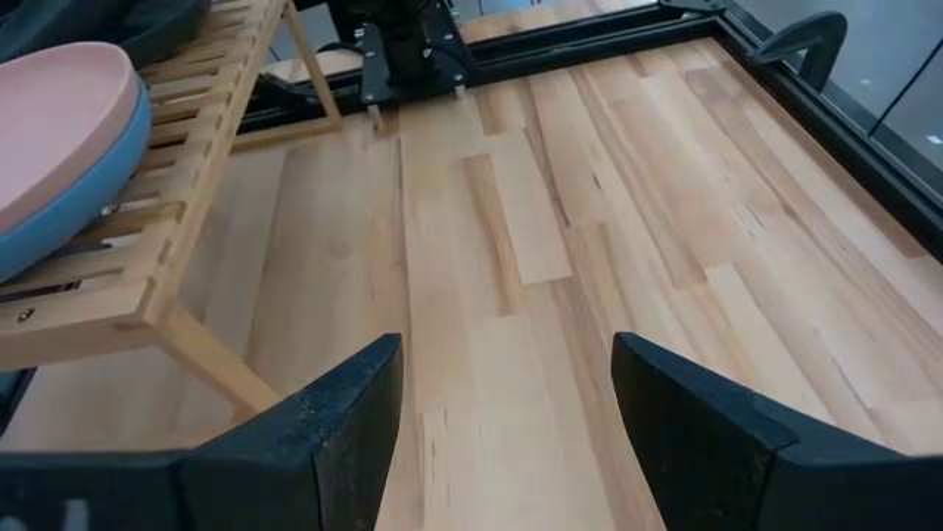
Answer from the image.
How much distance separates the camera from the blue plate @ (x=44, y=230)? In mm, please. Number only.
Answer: 205
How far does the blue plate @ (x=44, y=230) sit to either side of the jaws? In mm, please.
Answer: 194 left
